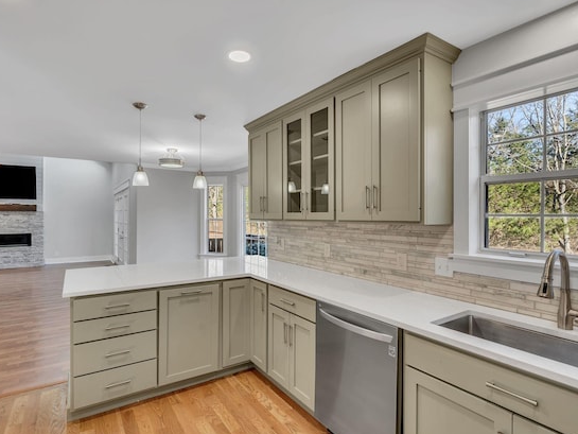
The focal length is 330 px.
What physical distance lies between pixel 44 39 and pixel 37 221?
28.8 feet

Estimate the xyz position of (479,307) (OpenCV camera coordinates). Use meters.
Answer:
(1.05, 0.50, 1.89)

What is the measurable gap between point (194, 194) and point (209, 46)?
5.16 meters

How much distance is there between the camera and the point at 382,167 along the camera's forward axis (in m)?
2.07

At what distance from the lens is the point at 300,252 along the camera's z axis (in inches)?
129

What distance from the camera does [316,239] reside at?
3.07 meters

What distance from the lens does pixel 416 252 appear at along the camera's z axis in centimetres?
224

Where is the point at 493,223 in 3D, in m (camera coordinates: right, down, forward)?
(1.19, 0.04, 1.99)

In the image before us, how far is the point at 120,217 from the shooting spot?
8.26 m

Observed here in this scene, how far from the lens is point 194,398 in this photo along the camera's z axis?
2.46 metres

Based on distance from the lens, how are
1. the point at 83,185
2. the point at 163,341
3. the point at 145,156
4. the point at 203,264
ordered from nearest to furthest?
1. the point at 163,341
2. the point at 203,264
3. the point at 145,156
4. the point at 83,185

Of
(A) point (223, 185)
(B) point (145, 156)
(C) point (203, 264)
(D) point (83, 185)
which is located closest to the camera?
(C) point (203, 264)

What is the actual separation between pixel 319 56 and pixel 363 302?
1.49 metres

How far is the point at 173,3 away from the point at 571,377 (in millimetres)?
2103

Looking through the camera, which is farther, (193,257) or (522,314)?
(193,257)

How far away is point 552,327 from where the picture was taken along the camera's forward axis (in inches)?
61.8

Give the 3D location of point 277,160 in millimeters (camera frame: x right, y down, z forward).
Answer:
(-111, -511, 3010)

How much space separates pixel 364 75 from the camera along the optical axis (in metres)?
2.17

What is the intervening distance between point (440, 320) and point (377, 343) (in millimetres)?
328

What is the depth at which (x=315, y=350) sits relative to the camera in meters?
2.13

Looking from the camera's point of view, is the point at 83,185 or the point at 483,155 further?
the point at 83,185

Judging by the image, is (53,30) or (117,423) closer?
(53,30)

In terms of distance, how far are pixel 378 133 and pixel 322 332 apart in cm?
128
